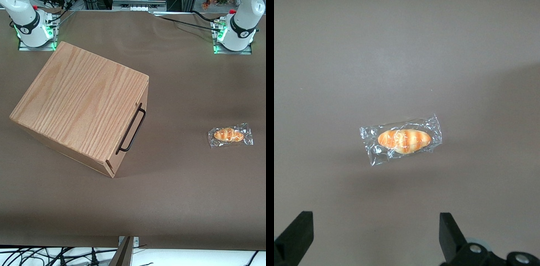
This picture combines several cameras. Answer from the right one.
Would you say the spot at pixel (480, 47) lies more than 30 cm from where the camera is?
A. Yes
B. No
=> A. Yes
Would you say the spot at pixel (459, 100) lies more than 110 cm from where the camera is?
A. Yes
B. No
=> B. No
Would you say the spot at pixel (430, 109) lies more than 100 cm from where the camera is?
A. Yes
B. No
=> B. No
Would you say the spot at pixel (276, 106) lies more than 81 cm from where the camera is?
A. No
B. Yes
=> A. No
